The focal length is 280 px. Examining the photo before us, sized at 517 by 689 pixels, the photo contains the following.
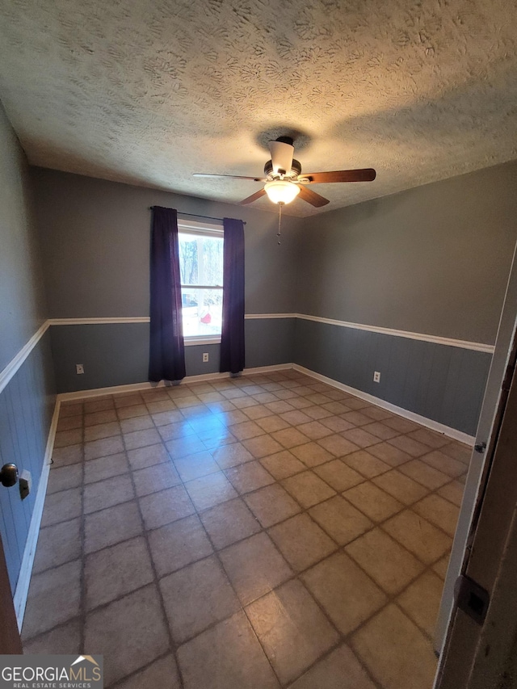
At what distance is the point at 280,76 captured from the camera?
55.2 inches

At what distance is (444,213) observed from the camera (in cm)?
258

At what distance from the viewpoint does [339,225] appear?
144 inches

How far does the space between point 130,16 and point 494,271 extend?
2.85 m

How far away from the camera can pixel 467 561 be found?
0.45m

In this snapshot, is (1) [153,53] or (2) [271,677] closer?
(2) [271,677]

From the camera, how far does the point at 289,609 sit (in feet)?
4.01

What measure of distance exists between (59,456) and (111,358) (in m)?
1.34

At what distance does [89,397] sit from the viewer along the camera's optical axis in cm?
321

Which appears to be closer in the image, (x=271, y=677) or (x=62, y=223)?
(x=271, y=677)

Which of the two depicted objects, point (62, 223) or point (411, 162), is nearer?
point (411, 162)

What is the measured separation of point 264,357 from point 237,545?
3051 millimetres

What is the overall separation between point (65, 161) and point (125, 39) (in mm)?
1789

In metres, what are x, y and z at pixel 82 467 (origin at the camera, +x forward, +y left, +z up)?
(2.08, 1.31, -0.92)

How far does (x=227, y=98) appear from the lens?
5.21ft

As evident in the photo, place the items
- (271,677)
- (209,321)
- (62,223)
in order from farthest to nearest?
(209,321), (62,223), (271,677)

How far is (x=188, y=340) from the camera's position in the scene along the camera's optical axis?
12.3ft

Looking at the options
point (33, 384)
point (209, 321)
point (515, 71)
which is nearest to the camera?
point (515, 71)

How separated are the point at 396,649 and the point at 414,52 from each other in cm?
251

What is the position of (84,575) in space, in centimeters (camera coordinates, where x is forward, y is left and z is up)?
(133, 83, -110)

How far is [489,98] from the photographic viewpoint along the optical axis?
149 centimetres

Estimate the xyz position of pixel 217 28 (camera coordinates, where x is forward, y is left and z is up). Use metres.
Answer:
(1.16, 0.17, 1.32)

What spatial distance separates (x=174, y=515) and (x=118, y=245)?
281cm
